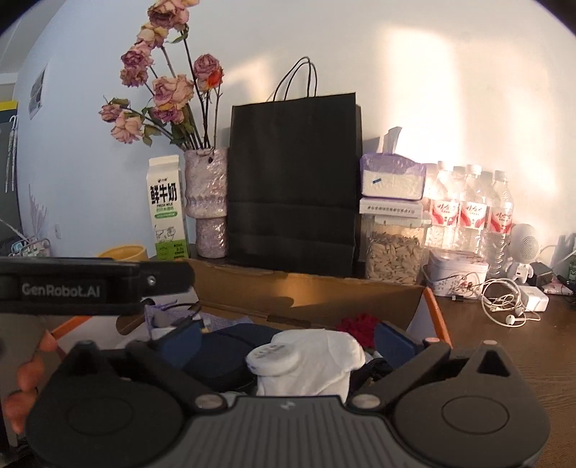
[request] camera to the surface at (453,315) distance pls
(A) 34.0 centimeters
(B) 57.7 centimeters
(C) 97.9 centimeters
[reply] A
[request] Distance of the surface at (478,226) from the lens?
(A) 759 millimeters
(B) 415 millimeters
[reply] B
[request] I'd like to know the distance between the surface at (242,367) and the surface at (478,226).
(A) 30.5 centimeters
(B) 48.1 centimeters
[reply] B
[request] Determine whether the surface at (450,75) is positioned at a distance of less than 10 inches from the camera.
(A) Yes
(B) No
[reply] B
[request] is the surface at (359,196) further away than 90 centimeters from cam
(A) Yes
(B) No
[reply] B
